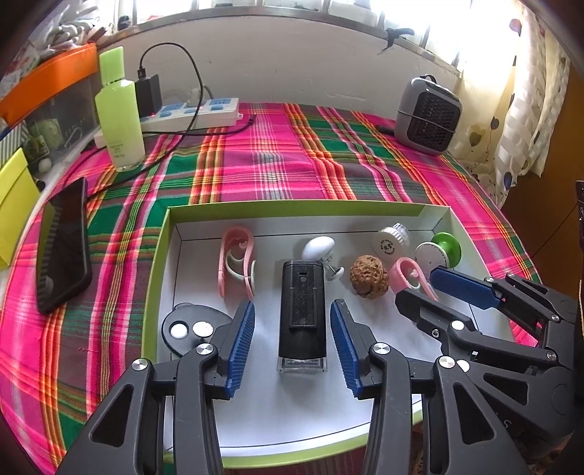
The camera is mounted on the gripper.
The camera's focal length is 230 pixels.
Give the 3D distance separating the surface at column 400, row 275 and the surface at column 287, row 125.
Approximately 27.8 centimetres.

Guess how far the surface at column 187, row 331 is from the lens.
Approximately 10.2 centimetres.

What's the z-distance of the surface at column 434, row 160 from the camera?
Approximately 32.9 centimetres.

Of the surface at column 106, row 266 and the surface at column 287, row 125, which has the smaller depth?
The surface at column 106, row 266.

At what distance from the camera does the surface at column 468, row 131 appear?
Approximately 43.8 centimetres.

